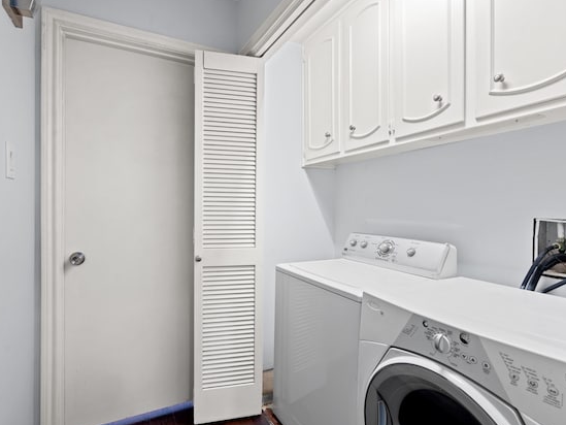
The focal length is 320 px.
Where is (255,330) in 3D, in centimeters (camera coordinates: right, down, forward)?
(-17, 72, 194)

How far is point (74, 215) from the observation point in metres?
1.62

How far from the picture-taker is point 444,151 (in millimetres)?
1607

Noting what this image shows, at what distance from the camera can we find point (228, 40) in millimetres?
2005

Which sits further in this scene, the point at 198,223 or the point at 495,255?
the point at 198,223

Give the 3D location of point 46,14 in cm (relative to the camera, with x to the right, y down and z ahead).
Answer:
(-113, -95, 147)

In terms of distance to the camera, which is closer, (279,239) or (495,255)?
(495,255)

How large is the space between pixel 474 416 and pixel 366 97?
1345 mm

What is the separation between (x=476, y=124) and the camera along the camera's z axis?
1161 millimetres

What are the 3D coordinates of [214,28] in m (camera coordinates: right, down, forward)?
(-0.42, -1.14, 1.95)

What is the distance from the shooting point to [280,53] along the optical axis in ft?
7.31

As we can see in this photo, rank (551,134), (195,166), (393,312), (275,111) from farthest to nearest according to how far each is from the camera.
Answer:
(275,111) → (195,166) → (551,134) → (393,312)

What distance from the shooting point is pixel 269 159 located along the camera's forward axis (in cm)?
218

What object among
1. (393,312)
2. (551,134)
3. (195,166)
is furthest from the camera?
(195,166)

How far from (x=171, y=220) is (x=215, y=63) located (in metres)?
0.95

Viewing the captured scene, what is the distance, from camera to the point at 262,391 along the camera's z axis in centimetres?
203

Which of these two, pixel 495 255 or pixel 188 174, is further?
pixel 188 174

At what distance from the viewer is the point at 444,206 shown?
5.28 ft

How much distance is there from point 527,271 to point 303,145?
4.54 feet

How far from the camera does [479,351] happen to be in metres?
0.80

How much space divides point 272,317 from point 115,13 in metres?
2.05

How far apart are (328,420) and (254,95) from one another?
1.72 metres

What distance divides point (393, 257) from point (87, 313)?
1660mm
